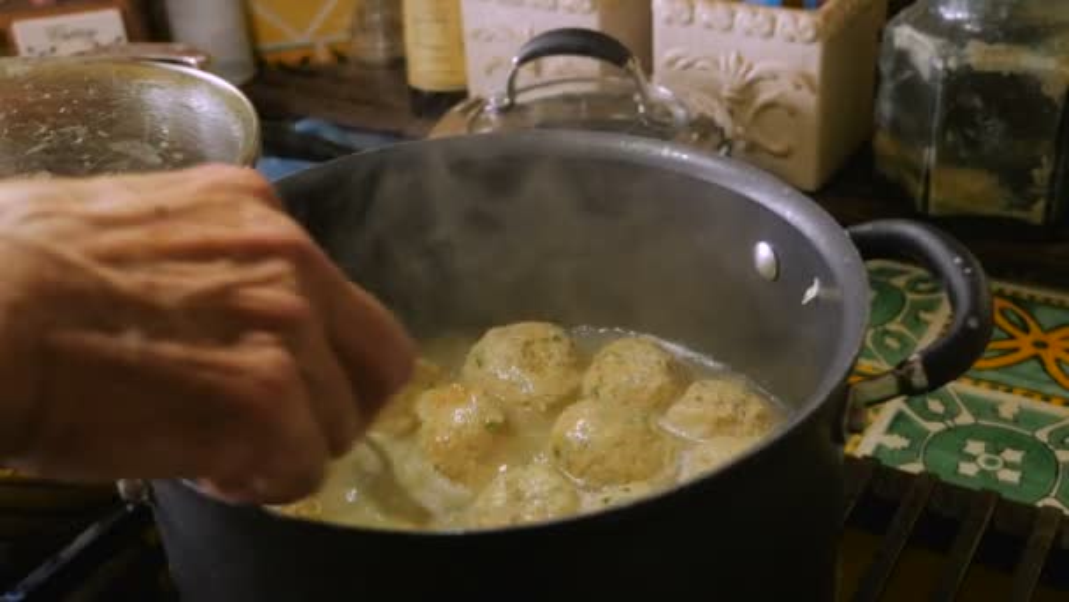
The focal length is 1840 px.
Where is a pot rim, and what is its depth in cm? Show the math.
Location: (695, 168)
Edge pixels: (278, 183), (864, 268)
Size in the image = √((864 - 278)² + (268 - 183)²) = 592 px
Actual size ≈ 22.8 cm
Distance = focal length × actual size / size in the image = 1840 × 22.8 / 592 = 70.9 cm
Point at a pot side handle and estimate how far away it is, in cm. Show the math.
Location: (960, 301)
Edge pixels: (916, 393), (938, 229)
Size in the image = √((938 - 916)² + (393 - 229)²) = 165 px
Actual size ≈ 5.8 cm
Distance = focal length × actual size / size in the image = 1840 × 5.8 / 165 = 64.7 cm
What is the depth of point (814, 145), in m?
1.009
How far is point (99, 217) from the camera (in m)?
0.535
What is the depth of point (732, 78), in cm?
100.1
